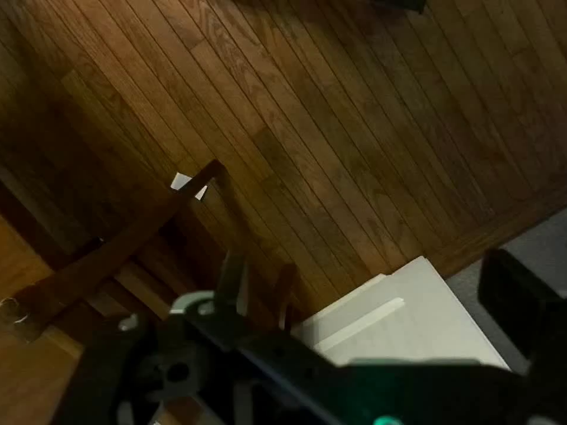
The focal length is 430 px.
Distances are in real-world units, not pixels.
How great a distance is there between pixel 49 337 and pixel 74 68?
1081mm

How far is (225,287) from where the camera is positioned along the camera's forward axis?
12.8 centimetres

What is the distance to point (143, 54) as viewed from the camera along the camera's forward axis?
1.177 meters

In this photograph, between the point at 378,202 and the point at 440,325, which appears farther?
the point at 378,202

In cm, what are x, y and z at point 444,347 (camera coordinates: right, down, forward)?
(33.6, 28.2, 90.3)

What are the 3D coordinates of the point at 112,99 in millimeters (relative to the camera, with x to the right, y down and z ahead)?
(-477, -316, 1213)

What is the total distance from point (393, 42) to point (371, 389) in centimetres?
120.1

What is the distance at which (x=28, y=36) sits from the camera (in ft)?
3.864

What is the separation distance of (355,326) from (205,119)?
2.312 ft

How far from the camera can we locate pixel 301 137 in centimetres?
121.7

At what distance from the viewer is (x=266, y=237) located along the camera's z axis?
129.8cm

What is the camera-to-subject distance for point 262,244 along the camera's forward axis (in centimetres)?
130.4

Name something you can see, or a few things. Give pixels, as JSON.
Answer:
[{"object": "small white scrap", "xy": [180, 180]}]

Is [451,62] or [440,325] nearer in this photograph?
[440,325]

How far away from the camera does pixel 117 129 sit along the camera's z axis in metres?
1.235

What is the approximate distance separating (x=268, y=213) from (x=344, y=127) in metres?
0.331

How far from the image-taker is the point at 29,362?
54.5 centimetres
